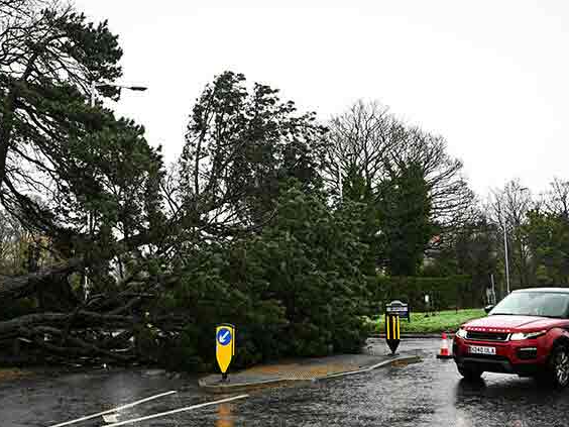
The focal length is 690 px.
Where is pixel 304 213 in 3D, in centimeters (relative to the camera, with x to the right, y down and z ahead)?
(50, 0, 1771)

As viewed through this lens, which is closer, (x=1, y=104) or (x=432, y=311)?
(x=1, y=104)

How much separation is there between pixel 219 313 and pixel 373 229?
33.7m

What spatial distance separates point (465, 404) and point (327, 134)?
37.4 m

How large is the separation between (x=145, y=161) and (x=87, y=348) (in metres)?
4.85

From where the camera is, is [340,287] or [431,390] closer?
[431,390]

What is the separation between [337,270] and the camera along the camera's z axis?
18.5 m

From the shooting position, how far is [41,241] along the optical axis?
70.6 feet

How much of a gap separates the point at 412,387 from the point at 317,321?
529cm

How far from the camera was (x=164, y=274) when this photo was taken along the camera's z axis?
15847 millimetres

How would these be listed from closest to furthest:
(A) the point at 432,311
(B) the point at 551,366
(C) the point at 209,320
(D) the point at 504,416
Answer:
(D) the point at 504,416 → (B) the point at 551,366 → (C) the point at 209,320 → (A) the point at 432,311

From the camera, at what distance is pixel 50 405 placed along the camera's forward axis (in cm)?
1100

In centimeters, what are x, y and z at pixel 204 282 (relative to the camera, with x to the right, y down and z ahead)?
(-173, 148, 1483)

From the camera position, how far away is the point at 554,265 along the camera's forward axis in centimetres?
5969

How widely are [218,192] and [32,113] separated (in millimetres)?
5970

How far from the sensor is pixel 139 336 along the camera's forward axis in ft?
51.2

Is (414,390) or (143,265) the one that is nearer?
(414,390)

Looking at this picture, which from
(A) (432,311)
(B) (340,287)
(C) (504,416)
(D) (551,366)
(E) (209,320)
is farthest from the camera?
(A) (432,311)

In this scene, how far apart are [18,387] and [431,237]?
4166cm

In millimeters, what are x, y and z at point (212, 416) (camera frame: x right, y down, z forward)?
(-1013, 2848, 9660)

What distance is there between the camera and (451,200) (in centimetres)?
5222

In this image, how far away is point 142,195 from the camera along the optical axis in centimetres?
1741

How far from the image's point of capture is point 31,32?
67.6 ft
